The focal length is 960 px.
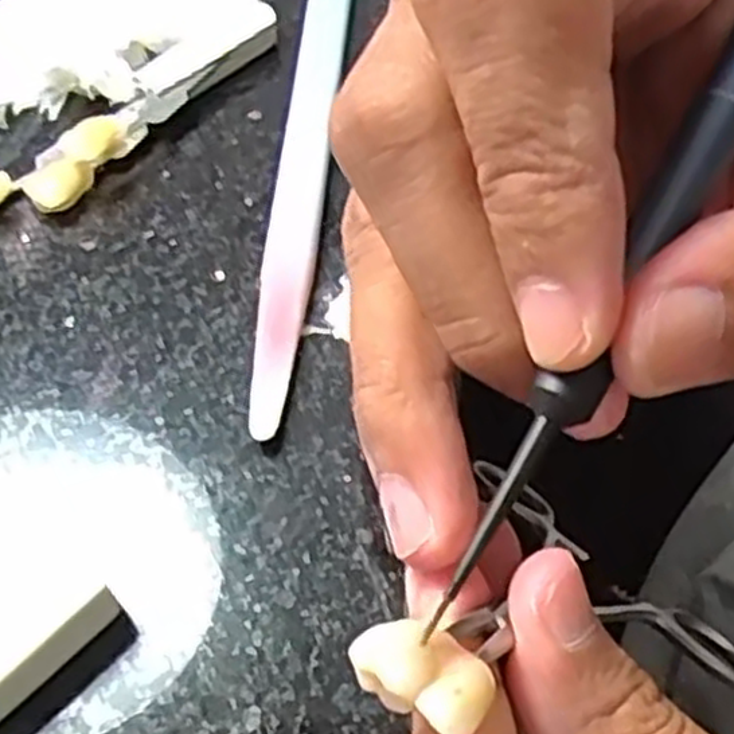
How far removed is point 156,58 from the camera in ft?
0.675

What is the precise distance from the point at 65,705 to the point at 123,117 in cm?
11.6

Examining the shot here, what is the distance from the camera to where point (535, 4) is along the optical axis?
0.331 feet

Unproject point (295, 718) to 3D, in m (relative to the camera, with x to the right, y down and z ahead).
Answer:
(-0.010, 0.050, 0.134)

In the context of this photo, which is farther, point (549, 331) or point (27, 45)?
point (27, 45)

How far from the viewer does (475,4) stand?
103 millimetres

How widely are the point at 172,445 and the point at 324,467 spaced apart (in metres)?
0.025

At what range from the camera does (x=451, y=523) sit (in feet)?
0.416

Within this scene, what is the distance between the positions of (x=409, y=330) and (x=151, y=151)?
0.294 ft

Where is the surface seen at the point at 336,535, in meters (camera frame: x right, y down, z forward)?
(-0.005, 0.027, 0.151)

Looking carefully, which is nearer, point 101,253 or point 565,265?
point 565,265

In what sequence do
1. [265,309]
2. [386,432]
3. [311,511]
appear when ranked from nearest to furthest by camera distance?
[386,432] → [311,511] → [265,309]

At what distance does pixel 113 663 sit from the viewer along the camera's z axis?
13.9 cm

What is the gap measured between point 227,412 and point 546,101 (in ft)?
0.270

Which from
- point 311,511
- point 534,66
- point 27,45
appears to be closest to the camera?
point 534,66

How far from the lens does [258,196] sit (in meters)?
0.193

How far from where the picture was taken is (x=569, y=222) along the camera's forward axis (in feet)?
0.350

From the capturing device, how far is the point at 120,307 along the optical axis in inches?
6.99

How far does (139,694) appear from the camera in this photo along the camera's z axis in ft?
0.448

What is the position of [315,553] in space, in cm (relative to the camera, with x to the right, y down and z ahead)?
(-0.8, 2.9, 14.9)

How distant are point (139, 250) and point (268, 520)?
0.204 feet

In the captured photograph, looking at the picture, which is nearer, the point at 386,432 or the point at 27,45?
the point at 386,432

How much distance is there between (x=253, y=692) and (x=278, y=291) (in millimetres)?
72
